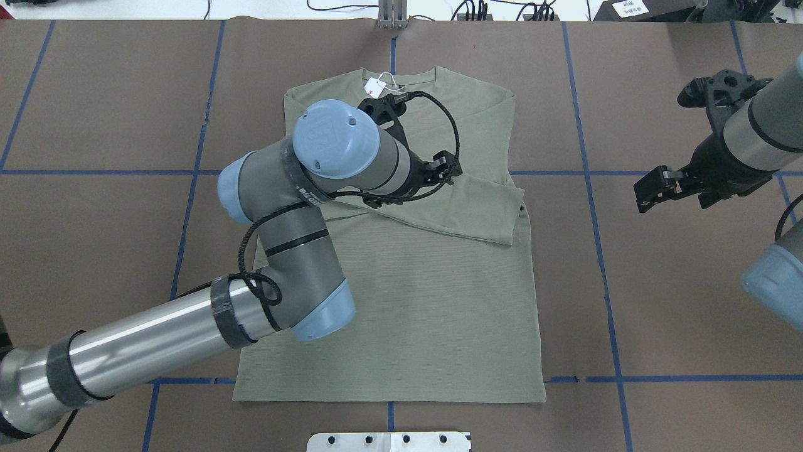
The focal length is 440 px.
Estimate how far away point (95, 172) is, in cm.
89.1
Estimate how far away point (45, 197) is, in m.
0.865
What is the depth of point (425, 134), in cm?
92.7
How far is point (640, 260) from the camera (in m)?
0.835
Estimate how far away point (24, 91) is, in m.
0.950
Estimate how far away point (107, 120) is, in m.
0.934
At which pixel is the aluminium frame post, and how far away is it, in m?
(392, 14), 0.991 m
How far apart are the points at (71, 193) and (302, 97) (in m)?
0.495
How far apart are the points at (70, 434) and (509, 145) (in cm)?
93.7
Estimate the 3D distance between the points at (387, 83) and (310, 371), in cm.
61.9
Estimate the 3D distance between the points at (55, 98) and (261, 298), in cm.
84.1
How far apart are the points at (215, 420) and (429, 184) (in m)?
0.529
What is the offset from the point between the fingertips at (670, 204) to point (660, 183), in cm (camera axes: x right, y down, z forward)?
-6.8, -2.1, -9.2
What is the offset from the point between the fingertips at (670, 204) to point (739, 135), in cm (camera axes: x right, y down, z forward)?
-3.9, -6.3, -18.2
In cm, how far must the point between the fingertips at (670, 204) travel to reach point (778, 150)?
21.1
